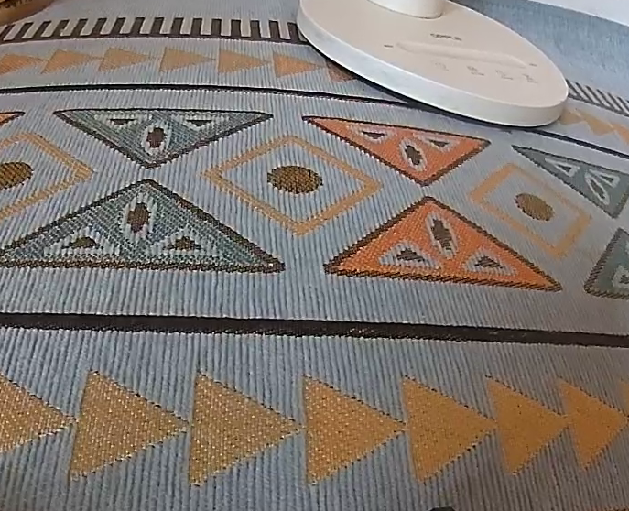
Range to point column 598, row 494? (Unit: millimeters) Digits only. 131
I want to know how far point column 210, row 363 is from the camera. (Unit: millimeters) Digits only. 134
which one closer to camera, point column 539, row 332 or point column 376, row 444? point column 376, row 444
What distance is point column 286, row 220 from the camera at? (Unit: millimeters) Digits only. 179
